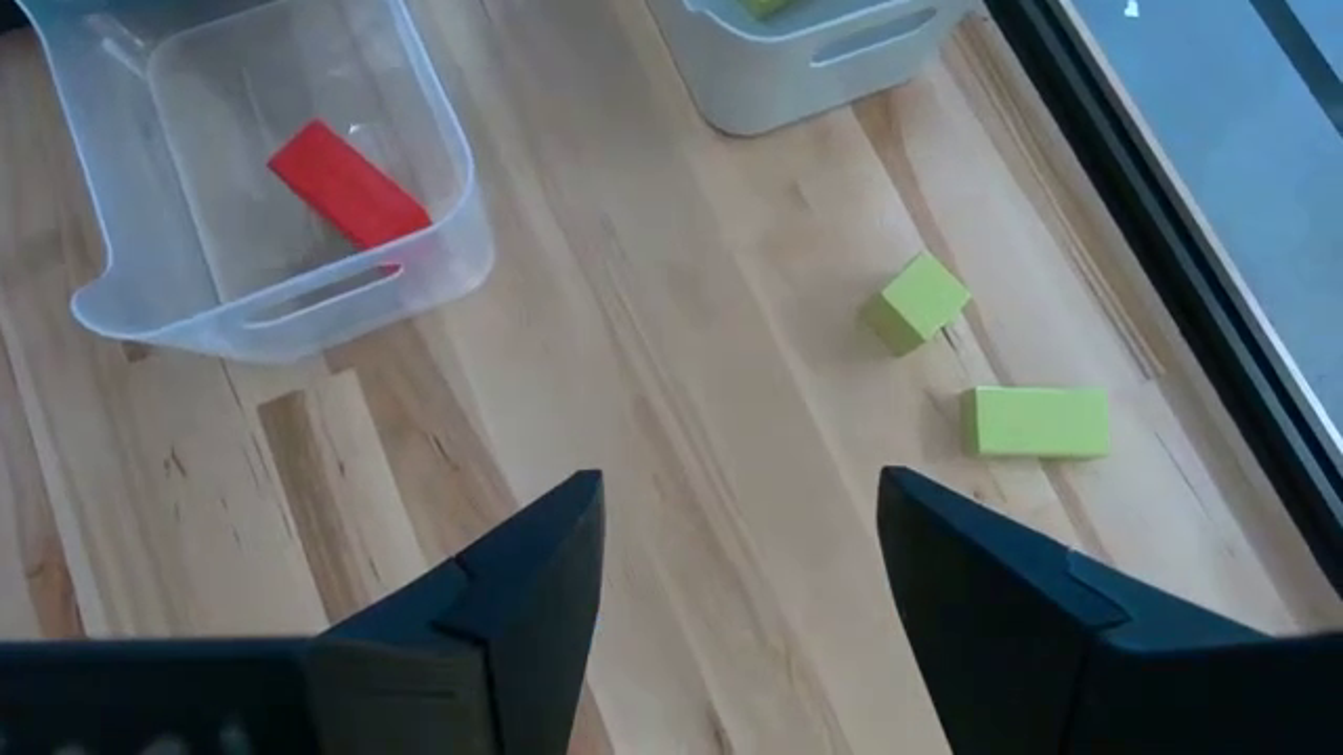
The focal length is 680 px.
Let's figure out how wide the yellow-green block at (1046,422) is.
around 3.0 centimeters
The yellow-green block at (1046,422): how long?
around 6.4 centimeters
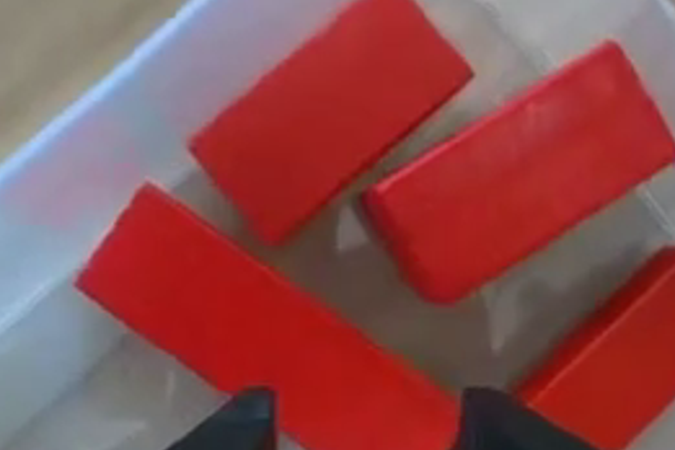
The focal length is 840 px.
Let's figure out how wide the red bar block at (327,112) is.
around 2.8 centimeters
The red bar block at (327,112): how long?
around 5.6 centimeters
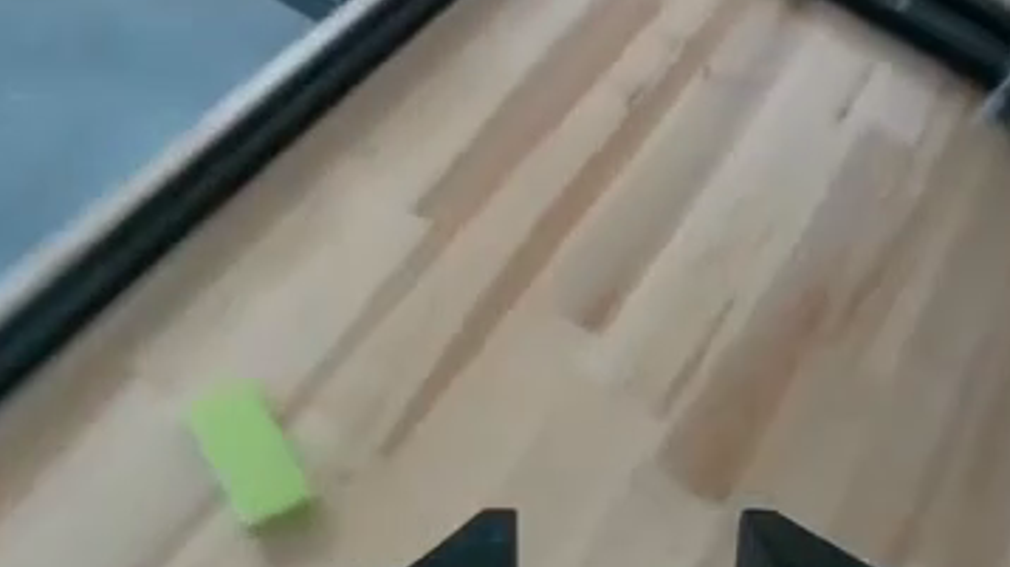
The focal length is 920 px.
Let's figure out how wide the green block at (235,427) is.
around 2.9 centimeters
